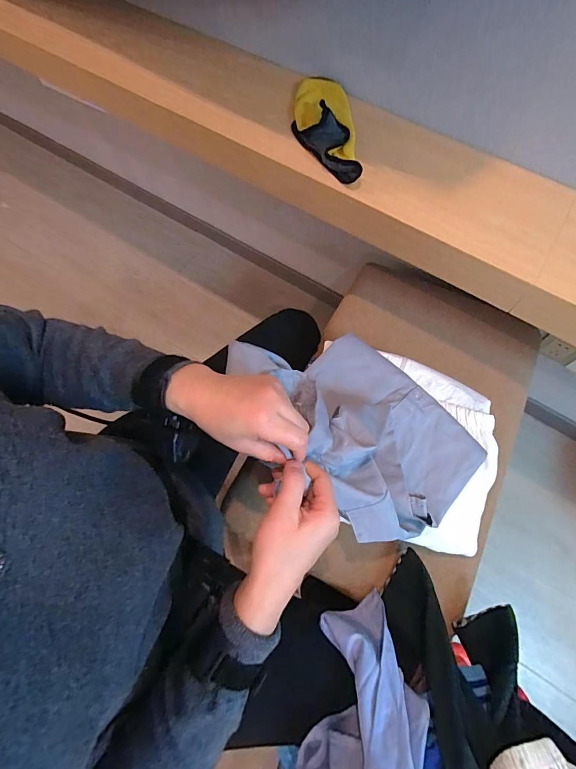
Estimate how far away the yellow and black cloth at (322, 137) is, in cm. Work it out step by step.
Edges: (319, 77), (341, 184)
Real size ≈ 17.5 cm
Apparent size = √((341 - 319)² + (184 - 77)²) = 109 px
Focal length ≈ 360 px
Distance from the camera = focal length · real size / apparent size = 360 · 17.5 / 109 = 57.8 cm
